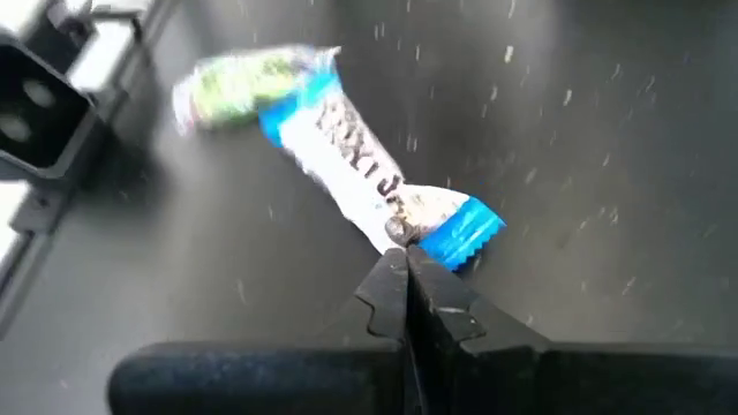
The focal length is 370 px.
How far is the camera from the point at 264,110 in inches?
6.18

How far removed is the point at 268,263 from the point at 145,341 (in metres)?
0.049

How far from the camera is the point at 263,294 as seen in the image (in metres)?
0.126

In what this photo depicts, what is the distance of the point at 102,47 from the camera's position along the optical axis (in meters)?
0.200

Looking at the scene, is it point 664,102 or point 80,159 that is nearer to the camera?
point 664,102

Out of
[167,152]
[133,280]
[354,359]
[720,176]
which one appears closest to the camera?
[354,359]

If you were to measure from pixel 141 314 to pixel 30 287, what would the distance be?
0.057 metres

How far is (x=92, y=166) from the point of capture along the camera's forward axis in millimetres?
172

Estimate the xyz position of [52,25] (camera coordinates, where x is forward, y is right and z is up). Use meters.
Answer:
(0.168, -0.143, 0.081)

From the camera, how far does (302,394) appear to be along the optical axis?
0.035m

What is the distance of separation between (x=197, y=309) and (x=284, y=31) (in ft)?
0.448

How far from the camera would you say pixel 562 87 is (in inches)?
5.46

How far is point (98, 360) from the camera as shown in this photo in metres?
0.128

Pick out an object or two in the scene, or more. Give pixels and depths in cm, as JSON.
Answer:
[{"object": "blue-and-white candy", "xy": [369, 173], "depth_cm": 13.0}]

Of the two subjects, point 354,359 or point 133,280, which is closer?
point 354,359

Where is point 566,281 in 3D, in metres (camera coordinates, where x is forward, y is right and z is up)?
(0.109, 0.058, -0.022)

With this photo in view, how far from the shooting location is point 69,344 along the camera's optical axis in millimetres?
133

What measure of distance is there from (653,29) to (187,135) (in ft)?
0.641
